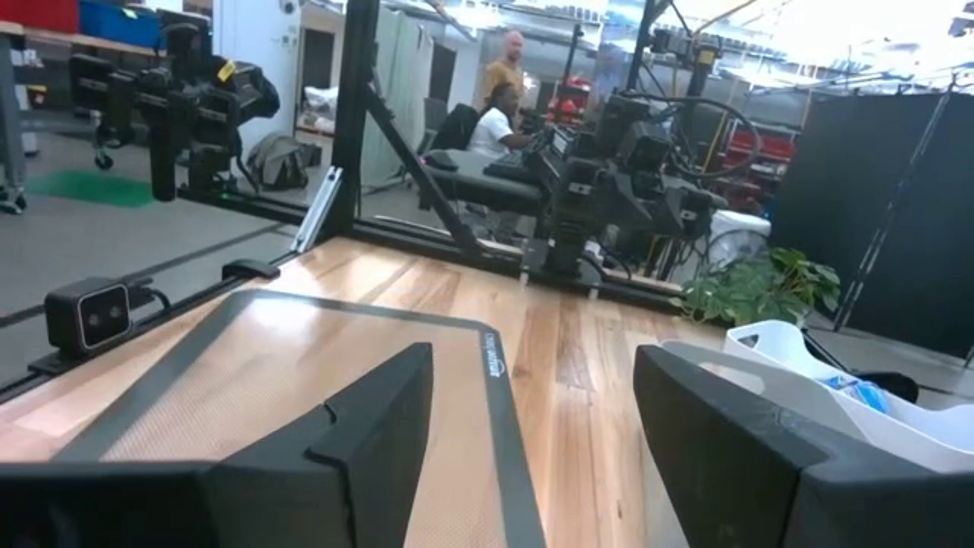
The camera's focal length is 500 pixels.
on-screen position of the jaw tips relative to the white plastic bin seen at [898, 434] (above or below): above
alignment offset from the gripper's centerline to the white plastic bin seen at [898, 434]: 30.1 centimeters right, 18.8 centimeters down
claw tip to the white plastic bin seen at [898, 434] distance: 41.3 centimeters
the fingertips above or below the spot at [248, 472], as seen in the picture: above
